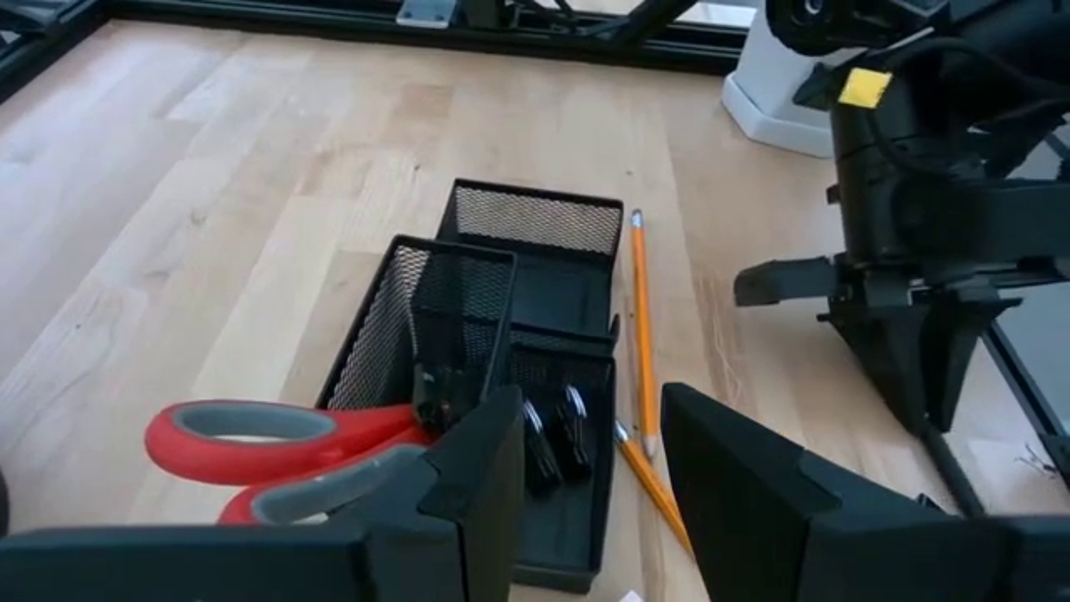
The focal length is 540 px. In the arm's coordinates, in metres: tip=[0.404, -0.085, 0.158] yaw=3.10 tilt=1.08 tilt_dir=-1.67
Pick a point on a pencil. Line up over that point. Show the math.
Pencil: pixel (647, 407)
Where the gripper would land: (523, 600)
Gap right in the image ≈ 0.065 m
Gap up in the image ≈ 0.095 m
Image right, in the arm's axes = (cos(yaw), sin(yaw)) = (cos(3.10), sin(3.10)) = (-0.999, 0.042)
Image up, in the arm's axes = (-sin(yaw), cos(yaw)) = (-0.042, -0.999)
Move = gap right · image right + gap up · image up = 0.065 · (-0.999, 0.042) + 0.095 · (-0.042, -0.999) = (-0.069, -0.092) m
Goal = tip + move = (0.404, -0.085) + (-0.069, -0.092) = (0.335, -0.177) m
Distance to move = √((-0.069)² + (-0.092)²) = 0.115 m
Lined up already (within 0.02 m)? 0.115 ≥ 0.02, so no
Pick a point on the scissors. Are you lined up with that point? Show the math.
Scissors: pixel (295, 467)
Where the gripper would land: (523, 600)
Gap right in the image ≈ -0.069 m
Gap up in the image ≈ 0.003 m
Image right, in the arm's axes = (cos(yaw), sin(yaw)) = (cos(3.10), sin(3.10)) = (-0.999, 0.042)
Image up, in the arm's axes = (-sin(yaw), cos(yaw)) = (-0.042, -0.999)
Move = gap right · image right + gap up · image up = -0.069 · (-0.999, 0.042) + 0.003 · (-0.042, -0.999) = (0.069, -0.006) m
Goal = tip + move = (0.404, -0.085) + (0.069, -0.006) = (0.473, -0.091) m
Distance to move = √(0.069² + (-0.006)²) = 0.069 m
Lined up (within 0.02 m)? 0.069 ≥ 0.02, so no
